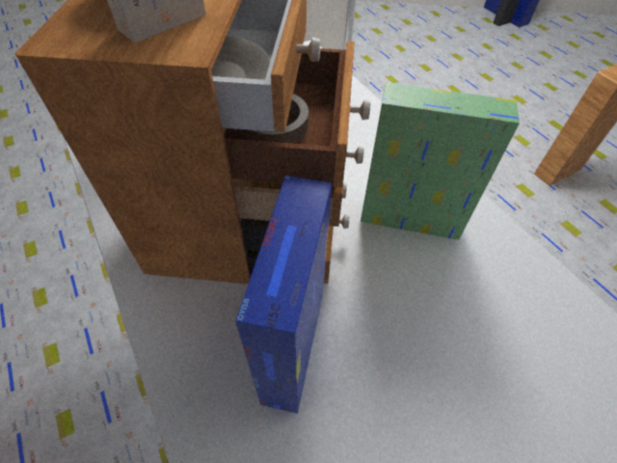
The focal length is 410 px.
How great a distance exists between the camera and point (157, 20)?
0.42 metres

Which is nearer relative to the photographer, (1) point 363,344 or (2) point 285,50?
(2) point 285,50

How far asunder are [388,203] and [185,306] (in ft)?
1.32

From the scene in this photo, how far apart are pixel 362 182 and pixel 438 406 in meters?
0.46

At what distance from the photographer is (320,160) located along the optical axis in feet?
1.62

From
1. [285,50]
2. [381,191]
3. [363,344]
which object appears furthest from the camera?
[381,191]

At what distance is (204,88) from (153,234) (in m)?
0.30

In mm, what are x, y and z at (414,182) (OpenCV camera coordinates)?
(179, -83, 701)

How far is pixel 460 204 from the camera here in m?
0.72

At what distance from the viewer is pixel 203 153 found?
48.5 centimetres

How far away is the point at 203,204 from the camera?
56.0 cm

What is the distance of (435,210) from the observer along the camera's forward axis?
0.74 m

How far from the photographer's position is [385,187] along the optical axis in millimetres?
726

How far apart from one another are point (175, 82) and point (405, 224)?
513 millimetres

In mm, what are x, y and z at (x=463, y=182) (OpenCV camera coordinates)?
(253, -80, 677)

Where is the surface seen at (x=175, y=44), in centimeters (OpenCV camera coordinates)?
(-13.6, -19.1, 42.0)

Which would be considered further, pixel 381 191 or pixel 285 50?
pixel 381 191

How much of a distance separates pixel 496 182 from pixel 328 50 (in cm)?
179.9

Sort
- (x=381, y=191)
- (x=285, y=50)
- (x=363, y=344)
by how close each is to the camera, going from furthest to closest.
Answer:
1. (x=381, y=191)
2. (x=363, y=344)
3. (x=285, y=50)

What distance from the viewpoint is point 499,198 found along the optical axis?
208.0 centimetres

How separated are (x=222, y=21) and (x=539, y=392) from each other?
0.67 meters

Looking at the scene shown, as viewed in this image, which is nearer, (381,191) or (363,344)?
(363,344)

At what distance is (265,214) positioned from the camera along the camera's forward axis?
586mm
